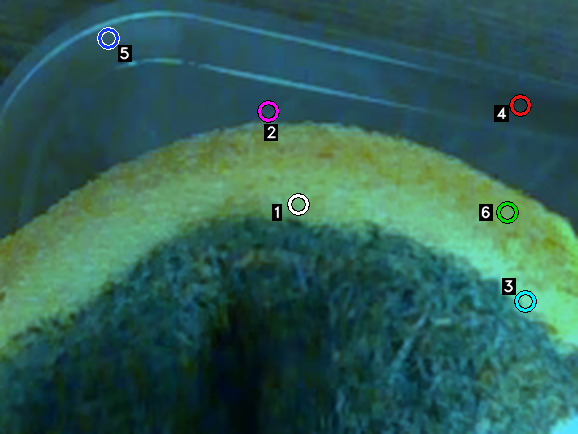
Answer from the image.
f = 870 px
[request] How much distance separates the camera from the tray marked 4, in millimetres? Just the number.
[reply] 266
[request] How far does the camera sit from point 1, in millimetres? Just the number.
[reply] 75
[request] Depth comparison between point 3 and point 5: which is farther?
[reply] point 5
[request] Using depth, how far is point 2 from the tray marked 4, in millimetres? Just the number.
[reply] 81
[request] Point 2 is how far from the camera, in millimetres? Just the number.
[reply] 243
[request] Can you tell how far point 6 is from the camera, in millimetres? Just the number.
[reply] 78
